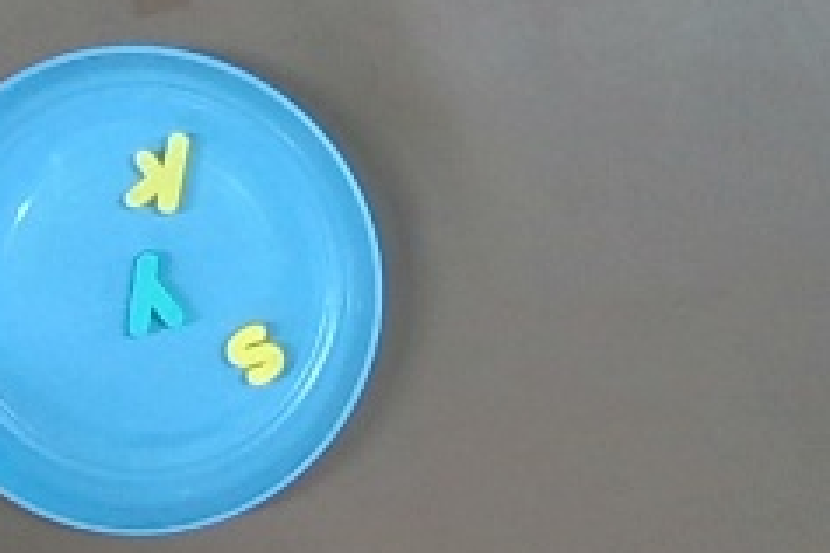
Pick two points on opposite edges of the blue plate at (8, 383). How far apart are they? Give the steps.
True size ≈ 19.8 cm
Edges: (136, 47), (136, 533)
Size in the image = 533 - 47 = 486 px
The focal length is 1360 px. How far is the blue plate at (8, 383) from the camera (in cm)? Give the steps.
Distance = focal length * true size / size in the image = 1360 * 19.8 / 486 = 55.4 cm
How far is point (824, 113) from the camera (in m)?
0.56
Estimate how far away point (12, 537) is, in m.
0.58
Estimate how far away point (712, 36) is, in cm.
55.8
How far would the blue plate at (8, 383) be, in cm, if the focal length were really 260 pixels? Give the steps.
Distance = focal length * true size / size in the image = 260 * 19.8 / 486 = 10.6 cm
